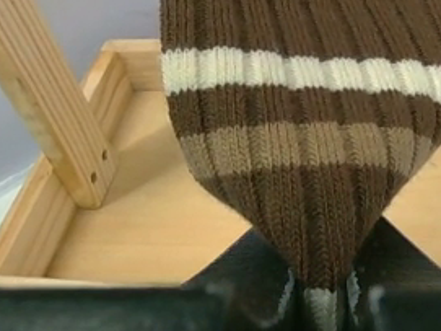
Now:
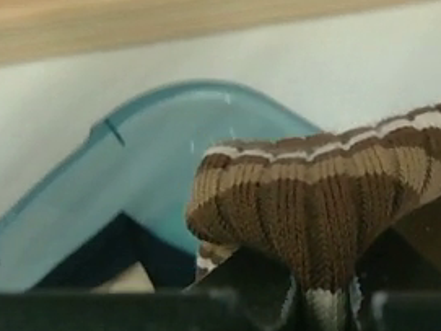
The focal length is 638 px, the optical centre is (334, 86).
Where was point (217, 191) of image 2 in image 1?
moved
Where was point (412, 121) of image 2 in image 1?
moved
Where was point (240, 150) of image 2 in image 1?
moved
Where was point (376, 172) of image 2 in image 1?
moved
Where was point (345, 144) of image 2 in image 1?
moved
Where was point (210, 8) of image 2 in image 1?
out of view
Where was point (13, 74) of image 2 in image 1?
out of view
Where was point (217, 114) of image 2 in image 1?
out of view
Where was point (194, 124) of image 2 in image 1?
out of view
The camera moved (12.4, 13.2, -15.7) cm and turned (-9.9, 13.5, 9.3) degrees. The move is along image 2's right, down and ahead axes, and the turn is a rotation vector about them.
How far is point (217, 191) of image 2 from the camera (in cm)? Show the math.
Match in image 1: it moved, so can't triangulate
Depth by eye ≈ 9.3 cm
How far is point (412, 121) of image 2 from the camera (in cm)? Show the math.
Match in image 1: it moved, so can't triangulate
Depth by eye ≈ 10.6 cm
